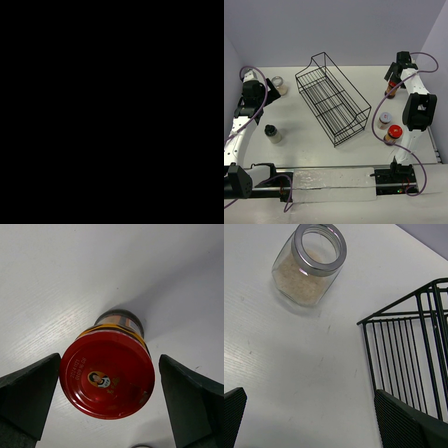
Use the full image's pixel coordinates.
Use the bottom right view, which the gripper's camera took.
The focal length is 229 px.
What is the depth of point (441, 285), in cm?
46.9
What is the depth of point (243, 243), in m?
0.342
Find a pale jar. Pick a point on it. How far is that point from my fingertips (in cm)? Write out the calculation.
Where the fingertips would meet: pixel (308, 392), depth ≈ 14.9 cm
Pale jar: pixel (309, 264), depth ≈ 26.5 cm
Forward = object depth − fingertip depth = 26.5 − 14.9 = 11.6 cm
Right of the fingertips ≈ -0.3 cm
Down from the fingertips ≈ -13.5 cm
Total distance = √(forward² + right² + down²) = √(11.6² + (-0.3)² + (-13.5)²) = 17.8 cm
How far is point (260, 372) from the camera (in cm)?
33.2
